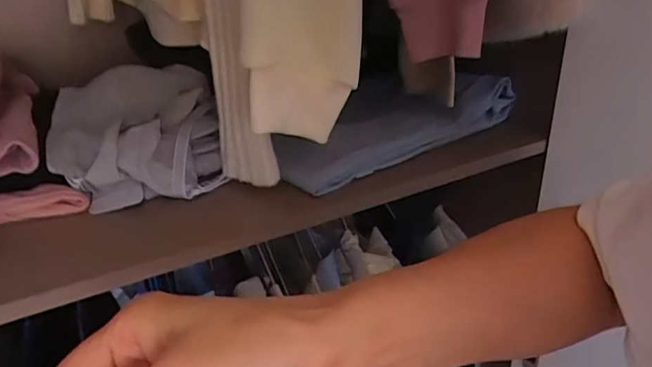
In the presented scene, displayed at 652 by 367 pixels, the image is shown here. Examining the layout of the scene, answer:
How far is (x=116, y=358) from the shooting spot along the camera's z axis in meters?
0.20

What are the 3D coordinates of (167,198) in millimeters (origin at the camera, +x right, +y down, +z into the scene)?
(-155, 15, 494)

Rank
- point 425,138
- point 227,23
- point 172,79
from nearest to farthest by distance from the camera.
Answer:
1. point 227,23
2. point 425,138
3. point 172,79

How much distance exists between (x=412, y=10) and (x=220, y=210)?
0.850ft

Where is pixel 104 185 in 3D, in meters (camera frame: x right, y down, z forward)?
(-0.214, 0.002, 0.490)

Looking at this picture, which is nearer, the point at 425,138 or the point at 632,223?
the point at 632,223

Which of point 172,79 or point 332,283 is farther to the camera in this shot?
point 332,283

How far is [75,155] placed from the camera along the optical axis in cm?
51.1

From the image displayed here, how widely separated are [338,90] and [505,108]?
29.2 centimetres

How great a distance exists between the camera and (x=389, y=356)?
22.6 cm

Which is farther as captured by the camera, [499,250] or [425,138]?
[425,138]

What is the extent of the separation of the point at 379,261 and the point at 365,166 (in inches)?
9.24

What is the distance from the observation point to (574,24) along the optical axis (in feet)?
1.66

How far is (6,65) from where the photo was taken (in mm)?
693

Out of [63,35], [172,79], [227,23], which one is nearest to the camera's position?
[227,23]

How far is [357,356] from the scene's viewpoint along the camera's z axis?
211mm

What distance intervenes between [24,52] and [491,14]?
2.846 ft

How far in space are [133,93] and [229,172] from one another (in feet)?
0.67

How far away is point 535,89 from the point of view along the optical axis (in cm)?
59.2

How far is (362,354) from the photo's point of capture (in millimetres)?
212

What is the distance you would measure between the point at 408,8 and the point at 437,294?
12.02 inches

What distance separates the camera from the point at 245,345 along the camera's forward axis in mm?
186

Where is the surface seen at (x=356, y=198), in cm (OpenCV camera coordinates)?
(3.0, 1.5, 49.8)
